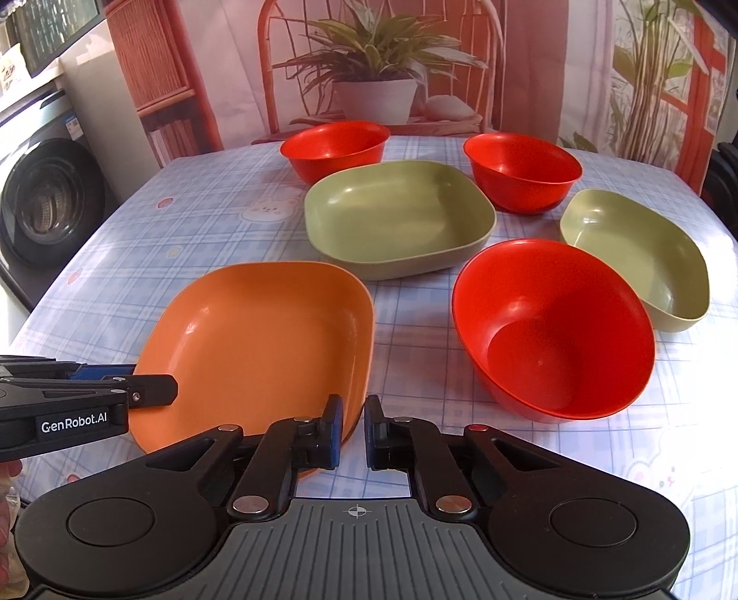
Given the spot at (x=159, y=423) and the spot at (x=449, y=118), the farther one from the lens is the spot at (x=449, y=118).
Judging by eye, the spot at (x=269, y=348) is 19 cm from the camera.
The spot at (x=388, y=377) has a depth from the camera of 20 cm.
